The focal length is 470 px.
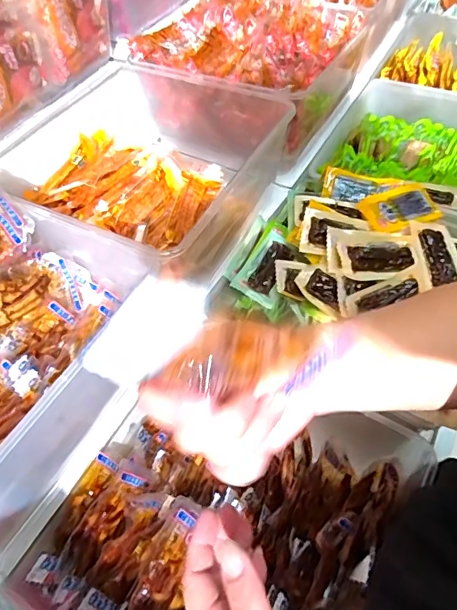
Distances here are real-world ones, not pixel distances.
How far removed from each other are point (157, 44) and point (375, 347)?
616 millimetres

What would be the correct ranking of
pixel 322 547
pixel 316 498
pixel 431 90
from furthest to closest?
pixel 431 90 > pixel 316 498 > pixel 322 547

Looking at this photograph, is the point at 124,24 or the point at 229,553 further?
the point at 124,24

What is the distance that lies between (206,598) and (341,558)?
0.788 ft

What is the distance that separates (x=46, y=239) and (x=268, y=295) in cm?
27.0

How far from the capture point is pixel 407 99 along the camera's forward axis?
0.840 m

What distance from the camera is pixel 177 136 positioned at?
78.3 cm

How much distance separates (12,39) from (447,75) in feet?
2.361

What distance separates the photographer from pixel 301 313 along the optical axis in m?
0.573

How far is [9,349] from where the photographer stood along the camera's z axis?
492 millimetres

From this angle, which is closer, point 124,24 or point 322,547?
point 322,547

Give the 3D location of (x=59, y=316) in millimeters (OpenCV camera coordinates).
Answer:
(-187, 13, 512)

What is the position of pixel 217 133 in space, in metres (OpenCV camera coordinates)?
(-0.019, -0.281, 0.746)

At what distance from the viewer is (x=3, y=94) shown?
539 mm

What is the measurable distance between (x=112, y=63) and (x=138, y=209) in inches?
11.22

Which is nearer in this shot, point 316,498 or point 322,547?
point 322,547

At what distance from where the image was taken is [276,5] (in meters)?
0.733

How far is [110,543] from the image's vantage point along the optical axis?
1.401ft

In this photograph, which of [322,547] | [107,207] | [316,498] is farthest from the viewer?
[107,207]

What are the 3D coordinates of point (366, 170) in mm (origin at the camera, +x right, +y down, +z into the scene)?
(232, -226, 778)

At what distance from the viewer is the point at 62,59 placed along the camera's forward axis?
59.5 centimetres

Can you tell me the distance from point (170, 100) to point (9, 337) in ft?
1.491

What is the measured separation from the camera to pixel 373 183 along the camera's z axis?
64.1 cm
